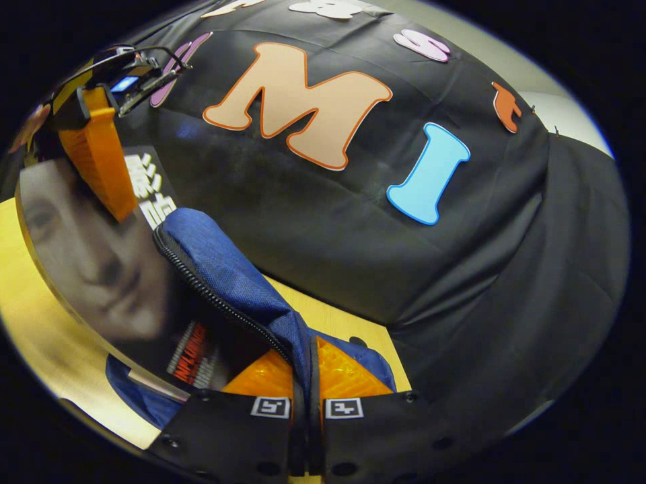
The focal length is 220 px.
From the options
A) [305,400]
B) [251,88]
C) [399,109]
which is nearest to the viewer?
[305,400]

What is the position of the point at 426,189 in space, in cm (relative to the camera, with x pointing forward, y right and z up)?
(48.9, 26.5, 15.1)

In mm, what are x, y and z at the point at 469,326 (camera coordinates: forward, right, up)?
(608, 551, -347)

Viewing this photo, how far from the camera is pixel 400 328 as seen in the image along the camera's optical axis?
62.9cm

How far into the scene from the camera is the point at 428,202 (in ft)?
1.639

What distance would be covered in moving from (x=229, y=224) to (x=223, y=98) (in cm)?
37.3

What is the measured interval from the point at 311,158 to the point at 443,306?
2.102ft

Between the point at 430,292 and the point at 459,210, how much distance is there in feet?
0.941

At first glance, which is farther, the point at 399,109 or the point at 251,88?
the point at 399,109

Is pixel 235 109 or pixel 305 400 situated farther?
pixel 235 109

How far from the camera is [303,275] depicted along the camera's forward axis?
0.557 metres

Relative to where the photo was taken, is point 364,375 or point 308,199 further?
point 308,199

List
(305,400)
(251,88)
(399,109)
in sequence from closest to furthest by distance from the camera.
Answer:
1. (305,400)
2. (251,88)
3. (399,109)

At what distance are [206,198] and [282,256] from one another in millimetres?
269

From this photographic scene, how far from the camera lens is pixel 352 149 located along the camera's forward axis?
44.9 centimetres

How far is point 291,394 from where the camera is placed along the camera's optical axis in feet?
0.227

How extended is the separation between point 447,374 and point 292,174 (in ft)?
3.015

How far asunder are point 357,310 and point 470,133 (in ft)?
2.275

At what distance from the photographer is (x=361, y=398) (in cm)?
6.0

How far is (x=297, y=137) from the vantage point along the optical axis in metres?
0.429

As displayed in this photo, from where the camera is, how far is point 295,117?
402 millimetres

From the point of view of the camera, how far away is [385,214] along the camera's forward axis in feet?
1.661

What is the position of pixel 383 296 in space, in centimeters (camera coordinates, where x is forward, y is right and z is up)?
(58.2, 17.4, -17.6)
